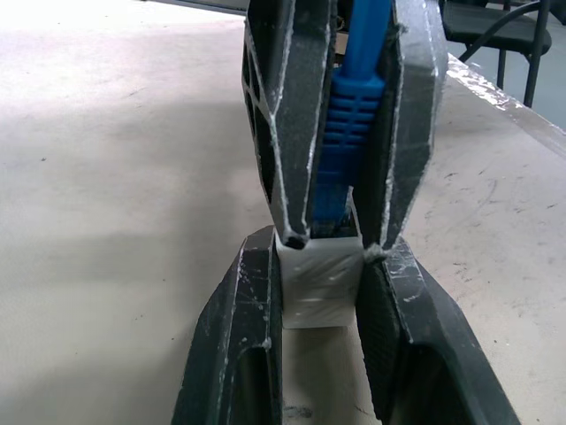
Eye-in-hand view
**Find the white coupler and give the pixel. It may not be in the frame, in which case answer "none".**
[320, 282]

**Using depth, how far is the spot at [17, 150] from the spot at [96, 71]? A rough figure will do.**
8 centimetres

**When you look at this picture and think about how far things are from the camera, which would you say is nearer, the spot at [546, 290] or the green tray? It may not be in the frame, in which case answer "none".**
none

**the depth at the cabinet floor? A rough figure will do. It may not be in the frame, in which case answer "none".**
none

